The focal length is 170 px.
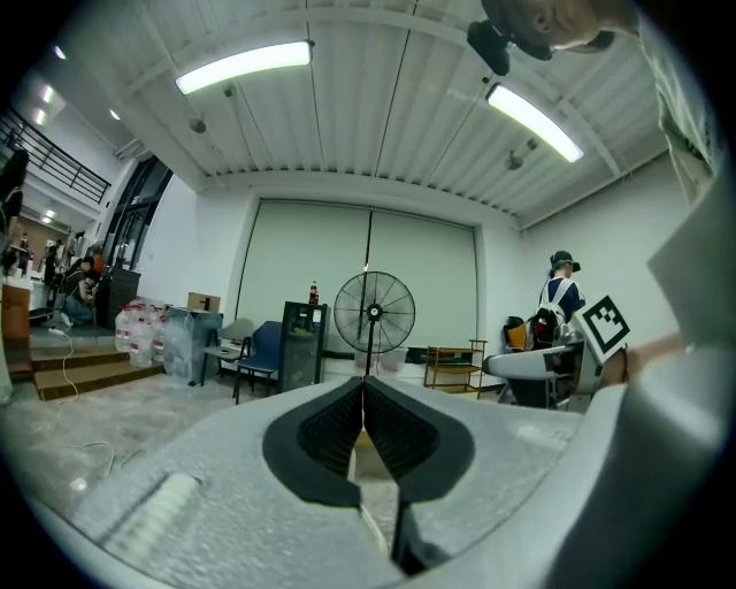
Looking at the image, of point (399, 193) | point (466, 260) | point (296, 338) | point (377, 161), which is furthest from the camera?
point (466, 260)

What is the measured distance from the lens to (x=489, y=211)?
239.9cm

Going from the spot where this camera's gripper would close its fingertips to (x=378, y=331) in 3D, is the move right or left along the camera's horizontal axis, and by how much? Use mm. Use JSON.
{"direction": "right", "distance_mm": 142}

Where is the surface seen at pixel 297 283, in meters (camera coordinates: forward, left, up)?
(2.227, 0.881, 0.117)

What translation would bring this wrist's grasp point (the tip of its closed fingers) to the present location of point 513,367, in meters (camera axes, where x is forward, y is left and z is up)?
(0.032, -0.151, -0.027)

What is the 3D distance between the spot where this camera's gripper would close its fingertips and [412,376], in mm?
2234

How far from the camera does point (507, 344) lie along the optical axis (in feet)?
6.696

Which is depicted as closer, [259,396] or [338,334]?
[259,396]

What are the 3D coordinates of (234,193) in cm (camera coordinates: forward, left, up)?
(211.2, 200.8, 153.3)

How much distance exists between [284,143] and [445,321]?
3208 mm

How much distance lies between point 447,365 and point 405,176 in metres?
2.660

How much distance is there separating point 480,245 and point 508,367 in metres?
3.019

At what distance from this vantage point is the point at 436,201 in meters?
2.306

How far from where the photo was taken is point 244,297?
7.030 feet

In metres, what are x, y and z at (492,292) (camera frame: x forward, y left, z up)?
(2.276, -1.956, -0.006)

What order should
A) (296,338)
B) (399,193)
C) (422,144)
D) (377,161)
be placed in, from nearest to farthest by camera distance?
(296,338) → (422,144) → (377,161) → (399,193)

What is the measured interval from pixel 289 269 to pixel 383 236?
4.614ft

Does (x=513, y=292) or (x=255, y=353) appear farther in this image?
(x=513, y=292)

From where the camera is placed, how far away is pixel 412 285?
2372 millimetres

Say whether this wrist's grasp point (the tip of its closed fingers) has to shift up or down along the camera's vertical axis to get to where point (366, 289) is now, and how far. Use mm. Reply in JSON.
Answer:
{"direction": "up", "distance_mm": 83}

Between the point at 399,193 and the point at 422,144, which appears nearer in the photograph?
the point at 422,144

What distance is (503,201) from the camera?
221.3cm

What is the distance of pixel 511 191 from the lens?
194.0cm

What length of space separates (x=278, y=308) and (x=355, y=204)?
1.873 m

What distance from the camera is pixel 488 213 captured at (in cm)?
239.7

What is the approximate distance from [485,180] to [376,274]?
6.996 ft

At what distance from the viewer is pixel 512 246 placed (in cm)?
243.8
